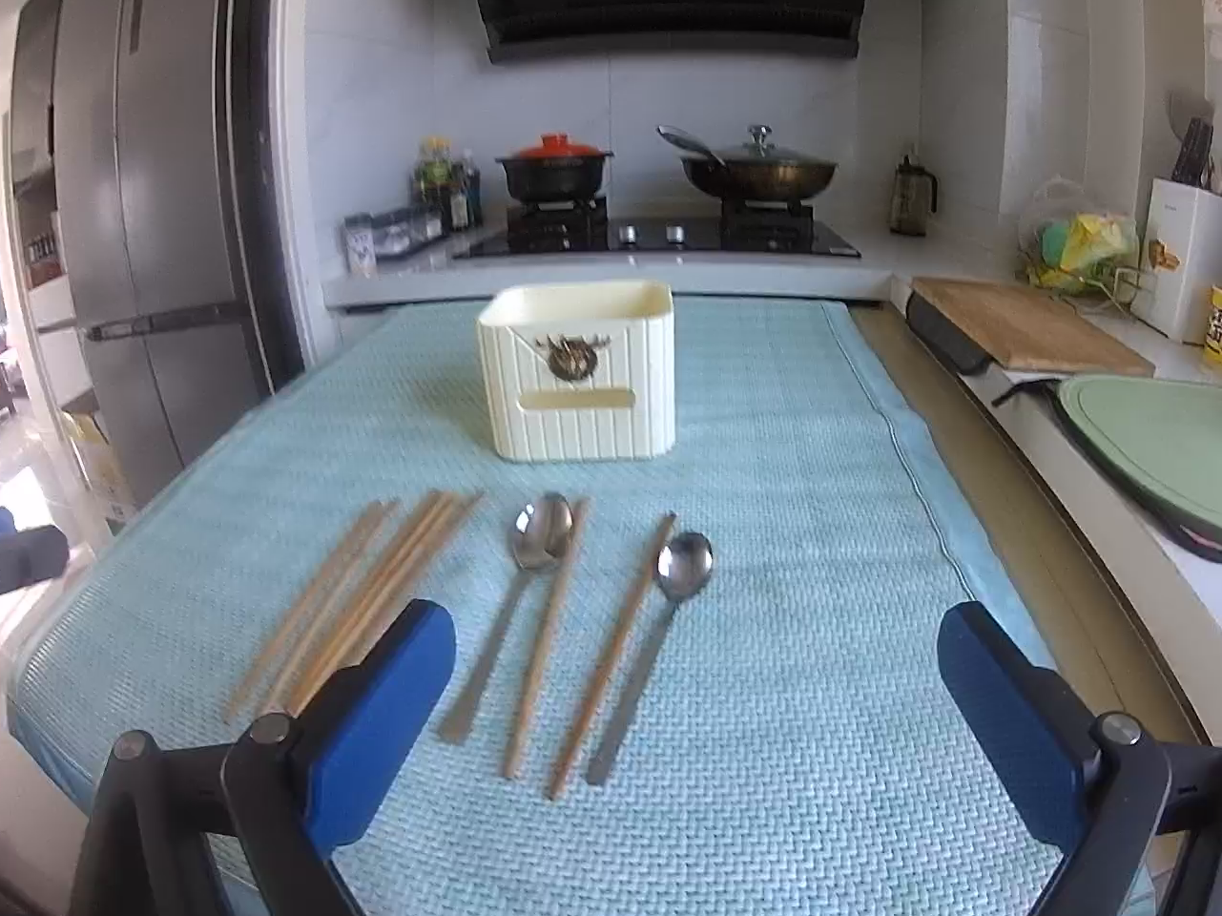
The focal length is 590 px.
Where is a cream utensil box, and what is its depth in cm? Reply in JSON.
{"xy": [578, 365], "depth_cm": 45.2}
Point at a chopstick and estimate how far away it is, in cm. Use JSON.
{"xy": [642, 580], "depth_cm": 36.7}
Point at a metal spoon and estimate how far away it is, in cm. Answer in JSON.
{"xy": [541, 529], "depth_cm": 38.5}
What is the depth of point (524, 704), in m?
0.27
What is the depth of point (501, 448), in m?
0.49
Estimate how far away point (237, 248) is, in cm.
81.6
